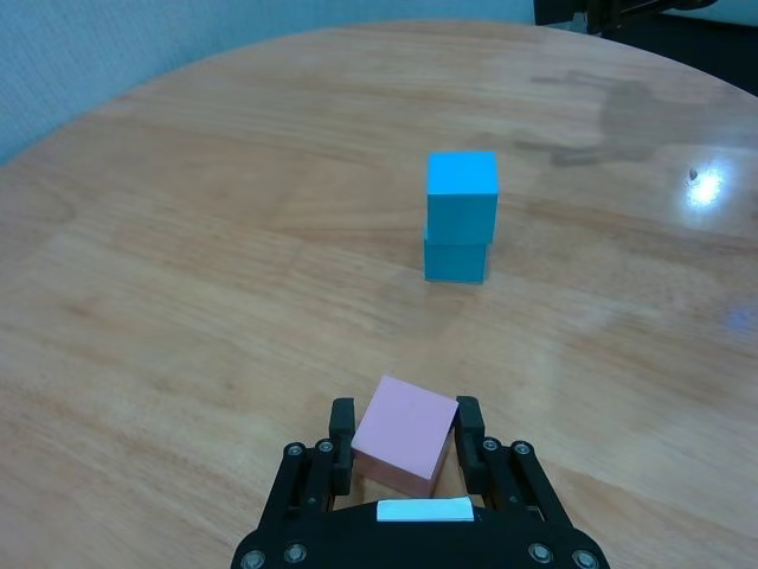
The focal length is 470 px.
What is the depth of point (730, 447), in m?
0.176
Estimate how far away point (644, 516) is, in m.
0.165
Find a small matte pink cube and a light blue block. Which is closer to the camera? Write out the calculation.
Small matte pink cube: pixel (400, 438), depth: about 16.1 cm
Light blue block: pixel (462, 183), depth: about 19.8 cm
Comparison: 16.1 < 19.8
Answer: small matte pink cube
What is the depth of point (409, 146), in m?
0.321
